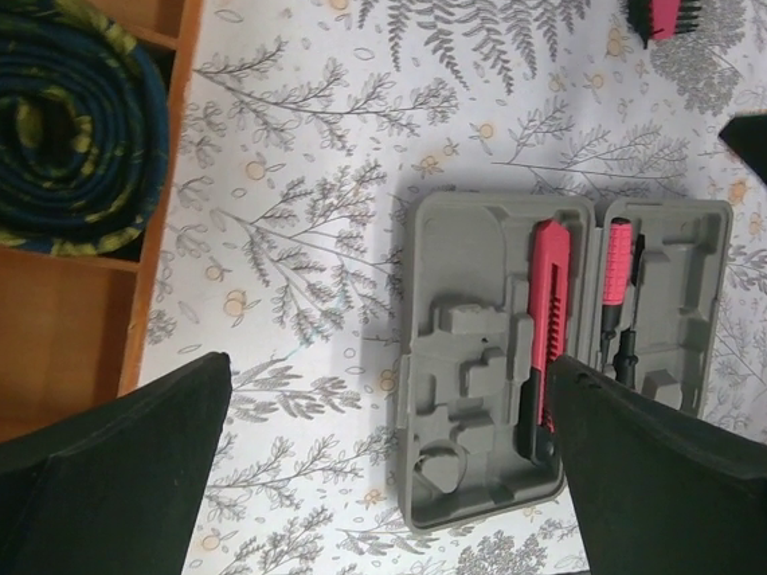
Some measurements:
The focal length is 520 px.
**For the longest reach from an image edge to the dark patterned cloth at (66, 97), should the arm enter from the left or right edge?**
right

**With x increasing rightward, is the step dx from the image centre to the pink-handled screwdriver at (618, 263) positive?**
yes

